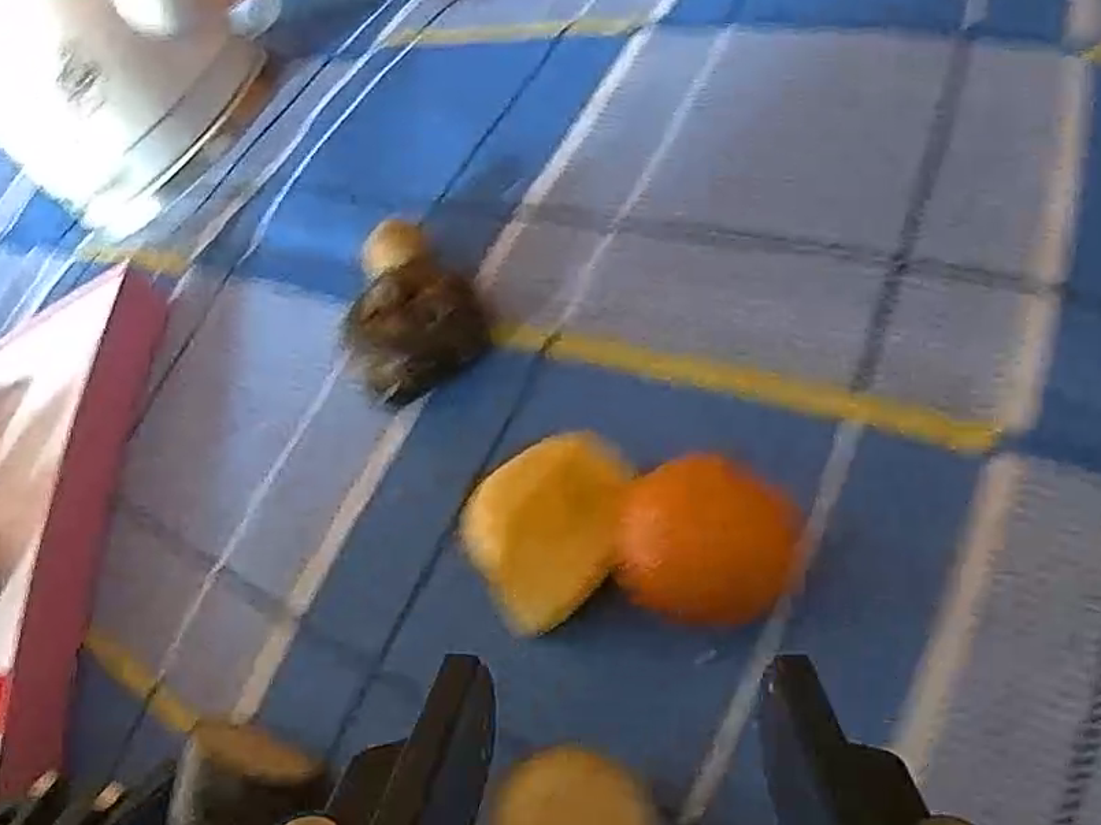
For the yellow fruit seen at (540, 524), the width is 4.2 cm.
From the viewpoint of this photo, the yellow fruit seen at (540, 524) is 19.2 cm away.
